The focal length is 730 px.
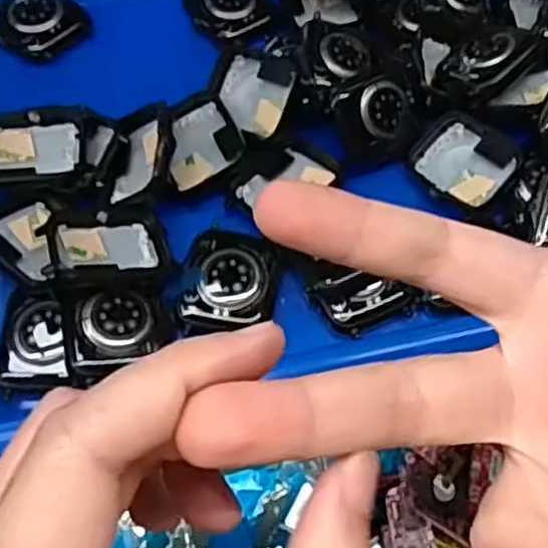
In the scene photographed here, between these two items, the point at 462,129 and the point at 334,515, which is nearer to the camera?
the point at 334,515

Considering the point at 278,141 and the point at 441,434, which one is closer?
the point at 441,434

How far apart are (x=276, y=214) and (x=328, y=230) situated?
0.012 m

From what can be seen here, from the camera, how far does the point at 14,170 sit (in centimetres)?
29.5

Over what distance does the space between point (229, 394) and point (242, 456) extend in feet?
0.035

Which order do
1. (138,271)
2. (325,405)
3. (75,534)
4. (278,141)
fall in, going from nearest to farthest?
1. (75,534)
2. (325,405)
3. (138,271)
4. (278,141)

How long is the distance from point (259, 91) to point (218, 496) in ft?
0.652

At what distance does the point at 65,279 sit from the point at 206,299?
0.166 feet

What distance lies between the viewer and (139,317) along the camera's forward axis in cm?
26.7

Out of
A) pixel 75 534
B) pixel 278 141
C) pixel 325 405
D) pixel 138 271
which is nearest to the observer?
pixel 75 534

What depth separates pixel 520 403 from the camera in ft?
0.521

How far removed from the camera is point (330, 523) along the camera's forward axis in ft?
0.453

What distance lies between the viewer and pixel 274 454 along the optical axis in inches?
5.27

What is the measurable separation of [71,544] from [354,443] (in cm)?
5.3

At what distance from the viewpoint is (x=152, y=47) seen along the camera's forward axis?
36.4 centimetres

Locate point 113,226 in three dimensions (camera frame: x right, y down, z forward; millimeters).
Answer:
(-62, -19, 290)

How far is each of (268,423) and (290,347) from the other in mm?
142

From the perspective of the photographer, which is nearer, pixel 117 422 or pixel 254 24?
pixel 117 422

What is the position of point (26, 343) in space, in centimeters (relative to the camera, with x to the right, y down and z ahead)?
(-8.7, 2.4, 26.8)

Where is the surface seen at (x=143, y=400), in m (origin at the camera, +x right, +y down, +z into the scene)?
(-0.022, 0.021, 0.126)

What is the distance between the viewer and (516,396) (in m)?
0.159

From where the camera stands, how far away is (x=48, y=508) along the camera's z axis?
116 mm

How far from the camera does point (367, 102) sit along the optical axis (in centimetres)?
29.5
